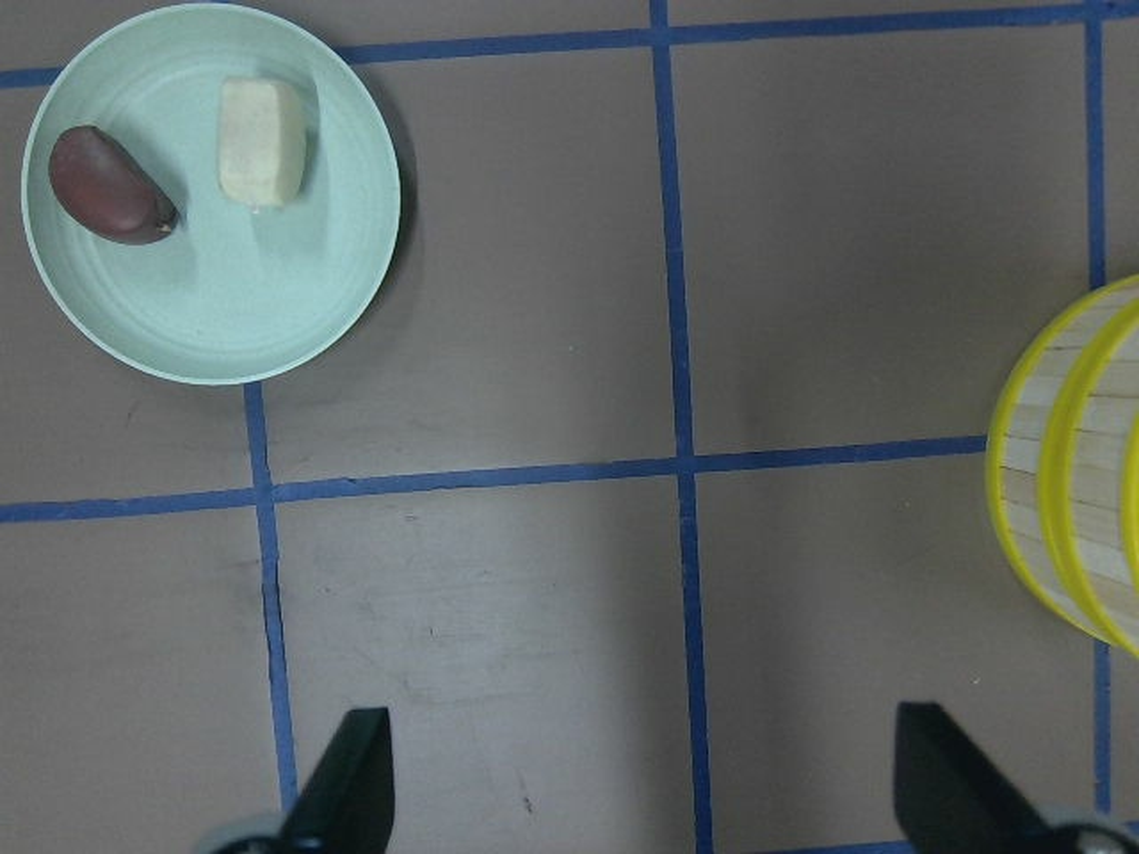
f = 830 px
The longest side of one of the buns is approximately 6.3 centimeters.
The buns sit 42.9 centimeters from the camera.
